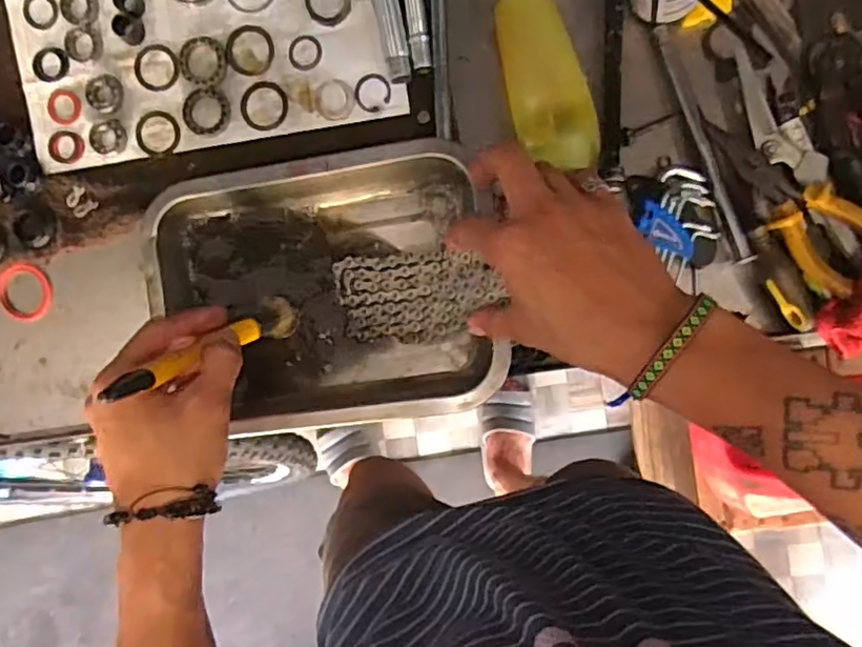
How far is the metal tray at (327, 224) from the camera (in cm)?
47.9
